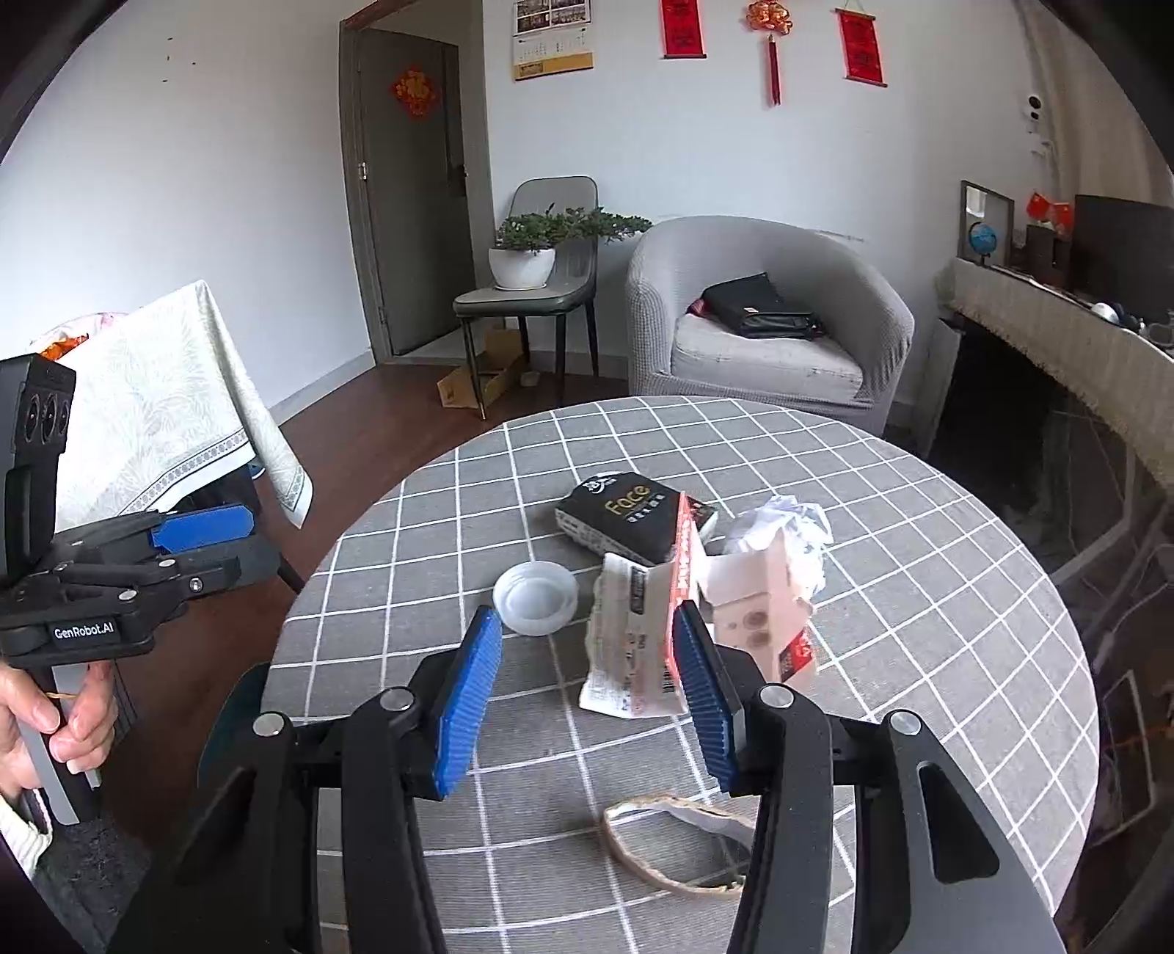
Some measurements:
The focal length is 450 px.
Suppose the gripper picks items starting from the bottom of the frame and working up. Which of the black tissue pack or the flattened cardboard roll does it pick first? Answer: The flattened cardboard roll.
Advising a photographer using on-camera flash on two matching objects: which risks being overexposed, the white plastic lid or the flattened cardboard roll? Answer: The flattened cardboard roll.
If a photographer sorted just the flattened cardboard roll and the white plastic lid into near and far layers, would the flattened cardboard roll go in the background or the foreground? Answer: The foreground.
